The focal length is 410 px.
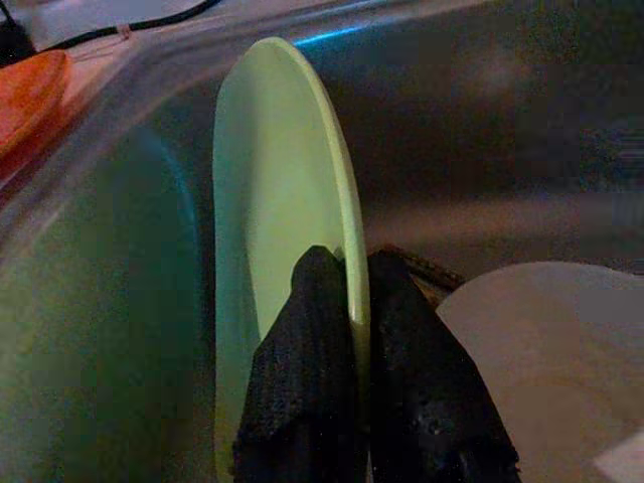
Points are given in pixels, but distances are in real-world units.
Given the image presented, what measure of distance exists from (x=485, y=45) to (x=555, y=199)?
138 mm

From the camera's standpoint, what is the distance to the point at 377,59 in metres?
0.256

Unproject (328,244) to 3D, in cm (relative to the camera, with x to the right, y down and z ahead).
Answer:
(0.2, 0.2, 12.1)

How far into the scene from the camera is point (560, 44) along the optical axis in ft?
0.798

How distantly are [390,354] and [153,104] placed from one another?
0.754ft

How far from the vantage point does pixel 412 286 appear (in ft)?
0.245

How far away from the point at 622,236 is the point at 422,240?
0.145 meters

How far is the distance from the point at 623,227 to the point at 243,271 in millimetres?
283

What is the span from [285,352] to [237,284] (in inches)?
5.83

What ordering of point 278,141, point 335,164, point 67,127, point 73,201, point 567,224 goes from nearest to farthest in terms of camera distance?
point 335,164 < point 278,141 < point 73,201 < point 67,127 < point 567,224

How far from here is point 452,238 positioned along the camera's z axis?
333 mm

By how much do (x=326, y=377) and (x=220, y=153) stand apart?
7.76 inches

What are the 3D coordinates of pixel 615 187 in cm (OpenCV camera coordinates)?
(22.0, -3.8, 30.0)

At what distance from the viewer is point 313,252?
0.287ft

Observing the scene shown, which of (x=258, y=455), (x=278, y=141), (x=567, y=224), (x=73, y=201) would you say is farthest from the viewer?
(x=567, y=224)

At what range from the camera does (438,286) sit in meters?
0.312

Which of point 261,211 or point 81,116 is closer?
point 261,211

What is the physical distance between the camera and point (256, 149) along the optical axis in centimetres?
18.1

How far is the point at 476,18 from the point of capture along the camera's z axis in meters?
0.239

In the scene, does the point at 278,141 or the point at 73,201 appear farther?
the point at 73,201

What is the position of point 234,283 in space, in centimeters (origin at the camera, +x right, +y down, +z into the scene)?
(-4.4, 2.3, 21.0)

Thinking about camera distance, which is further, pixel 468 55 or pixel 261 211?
pixel 468 55

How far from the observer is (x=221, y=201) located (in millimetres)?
236
